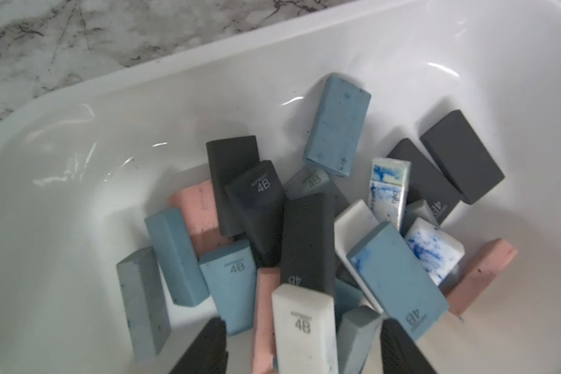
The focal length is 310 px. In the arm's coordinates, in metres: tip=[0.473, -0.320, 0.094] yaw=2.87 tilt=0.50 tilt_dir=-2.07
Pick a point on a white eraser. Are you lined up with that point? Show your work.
White eraser: at (308, 361)
Spot straight below the gripper: (290, 301)
Offset right in the picture ≈ 0.007 m
Offset up in the picture ≈ -0.020 m
Picture right, in the arm's axes = (cos(yaw), sin(yaw)) = (cos(2.87), sin(2.87)) = (-0.963, 0.268)
Picture up, in the arm's axes = (-sin(yaw), cos(yaw)) = (-0.268, -0.963)
Move = offset right · picture right + offset up · picture up = 0.007 · (-0.963, 0.268) + (-0.020) · (-0.268, -0.963) = (-0.001, 0.021) m
Goal = tip + move = (0.473, -0.320) + (-0.001, 0.021) = (0.472, -0.299) m
Distance to move = √((-0.001)² + 0.021²) = 0.021 m
Lined up (within 0.02 m)? 0.021 ≥ 0.02, so no
